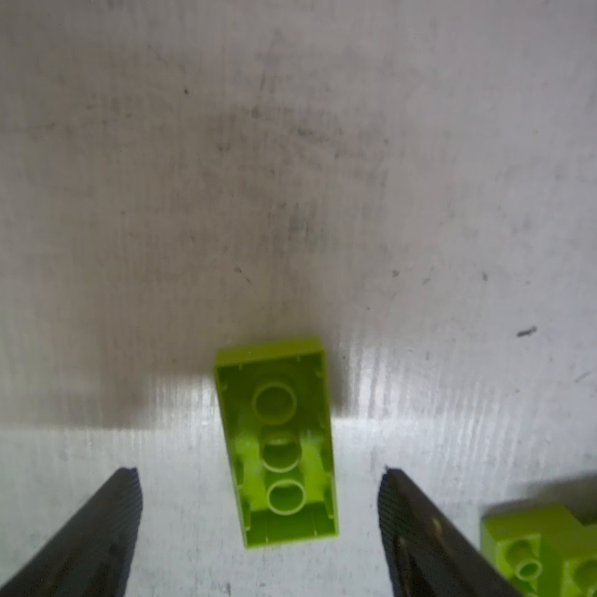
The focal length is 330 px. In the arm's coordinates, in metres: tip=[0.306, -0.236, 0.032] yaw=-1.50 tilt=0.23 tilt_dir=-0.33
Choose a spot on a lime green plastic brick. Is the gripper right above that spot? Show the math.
Lime green plastic brick: at (274, 445)
Going straight down, the gripper lands at: (257, 465)
Offset right in the picture: about 0.006 m
Offset up in the picture: about 0.008 m
Picture right, in the arm's axes = (cos(yaw), sin(yaw)) = (cos(-1.50), sin(-1.50)) = (0.071, -0.997)
Picture up, in the arm's axes = (-sin(yaw), cos(yaw)) = (0.997, 0.071)
Move = offset right * picture right + offset up * picture up = 0.006 * (0.071, -0.997) + 0.008 * (0.997, 0.071) = (0.008, -0.005) m
Target = tip + move = (0.306, -0.236) + (0.008, -0.005) = (0.314, -0.241) m
Length of the move = sqrt(0.008^2 + (-0.005)^2) = 0.009 m
Lined up (within 0.02 m)? 0.009 < 0.02, so yes
